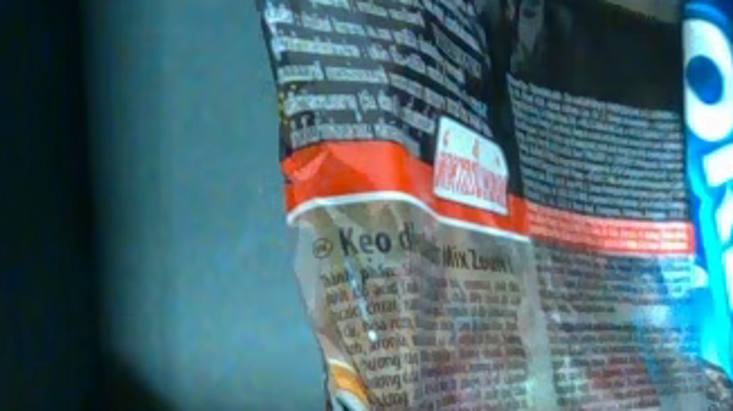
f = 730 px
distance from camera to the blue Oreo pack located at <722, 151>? about 170 mm
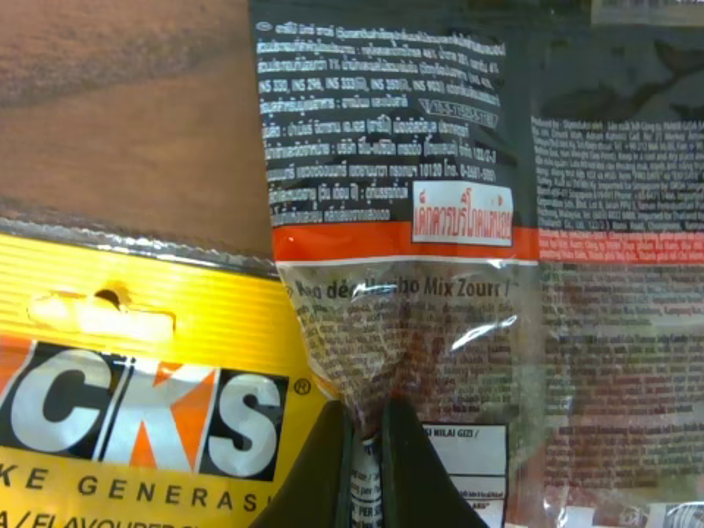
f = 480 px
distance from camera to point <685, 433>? about 107 mm
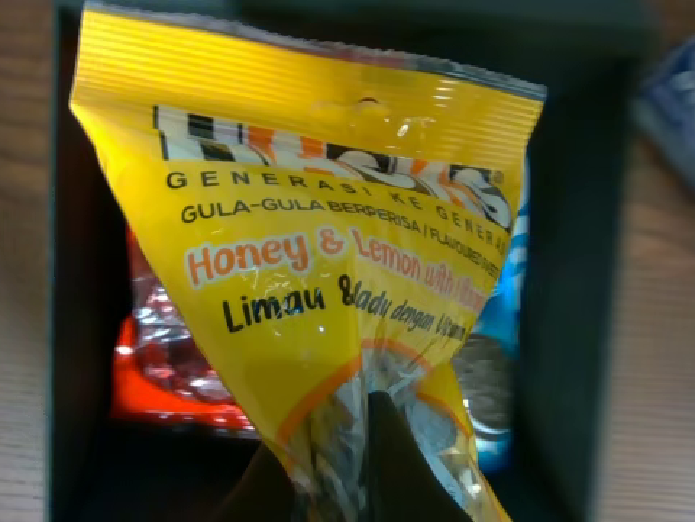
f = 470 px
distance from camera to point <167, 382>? about 192 mm
